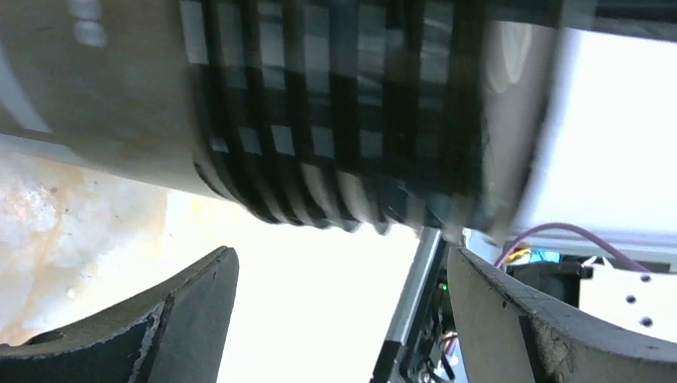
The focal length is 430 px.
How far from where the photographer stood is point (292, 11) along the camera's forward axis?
0.070 meters

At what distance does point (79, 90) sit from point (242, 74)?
3.4cm

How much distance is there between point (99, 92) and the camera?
0.083 metres

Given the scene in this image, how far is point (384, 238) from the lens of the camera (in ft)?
1.172

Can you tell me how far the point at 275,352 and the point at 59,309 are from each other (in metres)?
0.123

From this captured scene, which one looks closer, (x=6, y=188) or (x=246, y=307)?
(x=6, y=188)

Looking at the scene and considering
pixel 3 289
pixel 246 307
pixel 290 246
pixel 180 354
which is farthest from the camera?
pixel 290 246

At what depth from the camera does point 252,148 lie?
0.084 metres

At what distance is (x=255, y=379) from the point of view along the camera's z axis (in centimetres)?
22.4

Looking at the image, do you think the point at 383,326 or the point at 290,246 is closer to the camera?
the point at 290,246

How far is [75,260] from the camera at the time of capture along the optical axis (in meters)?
0.146

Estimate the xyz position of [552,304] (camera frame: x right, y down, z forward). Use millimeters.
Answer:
(48, 25, 95)

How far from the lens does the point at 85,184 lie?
14.8 centimetres

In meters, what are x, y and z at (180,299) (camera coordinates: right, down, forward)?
(-0.037, 0.025, 0.099)

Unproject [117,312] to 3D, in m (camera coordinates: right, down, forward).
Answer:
(-0.047, 0.025, 0.089)

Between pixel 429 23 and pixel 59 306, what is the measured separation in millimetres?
146

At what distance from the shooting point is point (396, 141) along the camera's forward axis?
0.077 metres

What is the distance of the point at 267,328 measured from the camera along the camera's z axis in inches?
9.11

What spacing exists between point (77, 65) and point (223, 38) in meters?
0.030

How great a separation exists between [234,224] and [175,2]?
0.147 m

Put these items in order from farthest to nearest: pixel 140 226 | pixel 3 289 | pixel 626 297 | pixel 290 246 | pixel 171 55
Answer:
pixel 626 297
pixel 290 246
pixel 140 226
pixel 3 289
pixel 171 55

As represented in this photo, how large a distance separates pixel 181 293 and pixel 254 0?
0.220 ft

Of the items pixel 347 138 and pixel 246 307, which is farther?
pixel 246 307
